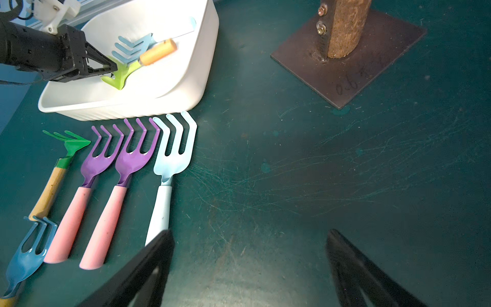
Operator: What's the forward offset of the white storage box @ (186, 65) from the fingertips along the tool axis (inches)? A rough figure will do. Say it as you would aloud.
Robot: Eight inches.
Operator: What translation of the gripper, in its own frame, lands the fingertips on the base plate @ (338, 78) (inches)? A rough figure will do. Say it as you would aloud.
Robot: Five inches right, two inches up and seven inches forward.
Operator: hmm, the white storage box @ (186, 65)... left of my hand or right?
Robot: Left.
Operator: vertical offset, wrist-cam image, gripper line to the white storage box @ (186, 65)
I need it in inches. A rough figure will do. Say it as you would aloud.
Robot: Three inches up.
